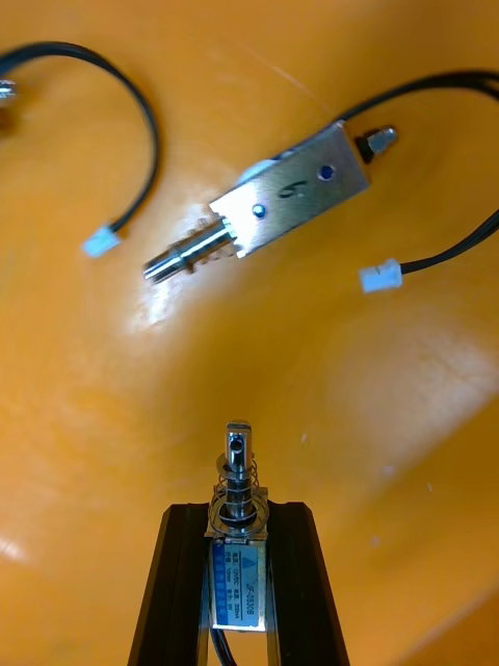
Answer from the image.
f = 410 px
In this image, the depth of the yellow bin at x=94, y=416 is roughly 124 millimetres.
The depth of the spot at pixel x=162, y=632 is 66 millimetres.
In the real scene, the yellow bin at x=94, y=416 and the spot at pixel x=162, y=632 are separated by 70 millimetres, point to point.
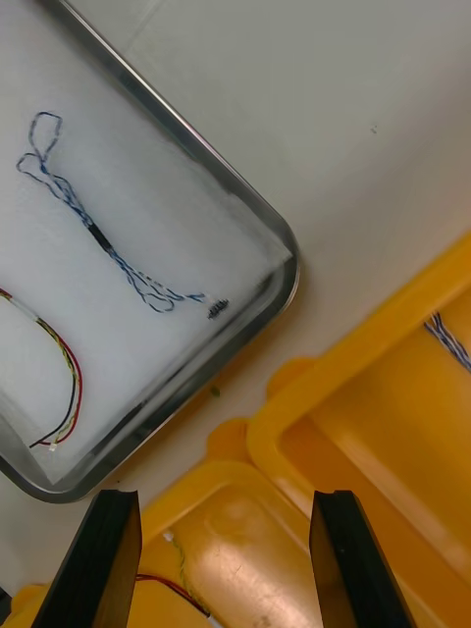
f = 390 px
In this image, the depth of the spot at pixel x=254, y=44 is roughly 222 millimetres.
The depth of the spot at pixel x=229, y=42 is 223 millimetres.
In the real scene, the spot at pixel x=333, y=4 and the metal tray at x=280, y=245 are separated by 138 millimetres, point to point.
